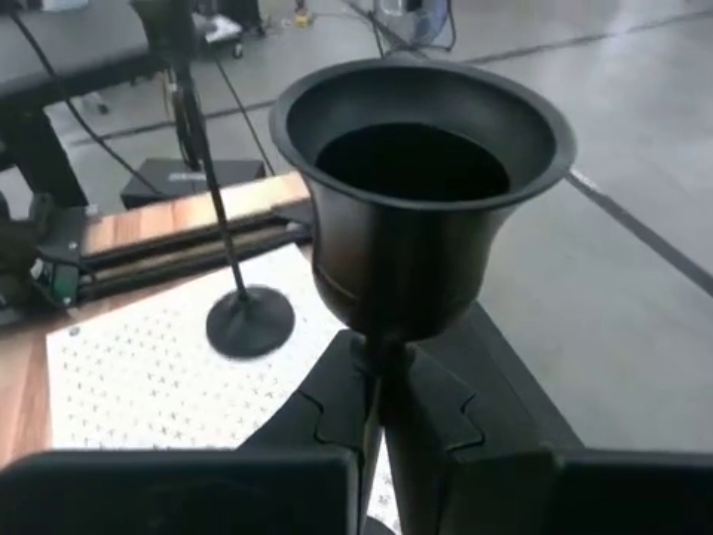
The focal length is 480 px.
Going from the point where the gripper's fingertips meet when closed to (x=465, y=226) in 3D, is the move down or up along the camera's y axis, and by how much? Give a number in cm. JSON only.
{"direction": "up", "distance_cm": 2.5}

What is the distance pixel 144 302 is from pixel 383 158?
355 mm

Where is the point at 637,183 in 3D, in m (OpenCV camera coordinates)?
(1.253, -0.375, 2.223)

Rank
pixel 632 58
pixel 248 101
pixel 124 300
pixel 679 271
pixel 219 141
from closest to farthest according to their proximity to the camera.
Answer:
pixel 124 300
pixel 679 271
pixel 219 141
pixel 248 101
pixel 632 58

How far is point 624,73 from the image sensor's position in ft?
9.957

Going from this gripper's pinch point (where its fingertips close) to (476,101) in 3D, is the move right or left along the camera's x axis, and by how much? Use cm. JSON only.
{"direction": "right", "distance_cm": 1.7}

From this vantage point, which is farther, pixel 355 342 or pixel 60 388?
pixel 60 388

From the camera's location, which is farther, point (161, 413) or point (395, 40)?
point (395, 40)

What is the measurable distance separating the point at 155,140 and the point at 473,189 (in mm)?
2905

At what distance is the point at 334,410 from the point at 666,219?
7.710ft

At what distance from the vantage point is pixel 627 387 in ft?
4.839

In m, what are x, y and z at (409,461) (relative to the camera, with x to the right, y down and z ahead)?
(0.008, 0.029, 0.073)

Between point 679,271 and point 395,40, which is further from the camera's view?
point 395,40

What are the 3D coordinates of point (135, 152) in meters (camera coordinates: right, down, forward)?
(-1.212, -0.632, 2.567)

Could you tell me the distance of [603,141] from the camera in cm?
248.3

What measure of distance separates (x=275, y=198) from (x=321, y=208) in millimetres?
655

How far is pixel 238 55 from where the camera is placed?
3454 millimetres

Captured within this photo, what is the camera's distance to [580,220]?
204.3 cm

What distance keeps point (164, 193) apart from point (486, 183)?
1950mm

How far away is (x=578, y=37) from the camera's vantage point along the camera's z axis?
3.485 metres

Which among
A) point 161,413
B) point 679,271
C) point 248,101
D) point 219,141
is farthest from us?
point 248,101

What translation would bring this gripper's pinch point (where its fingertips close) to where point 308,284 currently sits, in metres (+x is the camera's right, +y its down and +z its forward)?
(-0.044, -0.005, 0.288)

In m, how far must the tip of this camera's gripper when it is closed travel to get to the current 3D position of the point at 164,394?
0.266

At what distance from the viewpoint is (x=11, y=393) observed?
1.601ft

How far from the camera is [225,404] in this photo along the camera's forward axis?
1.051 feet

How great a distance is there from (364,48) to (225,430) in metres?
3.605

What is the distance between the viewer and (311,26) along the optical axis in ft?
12.659
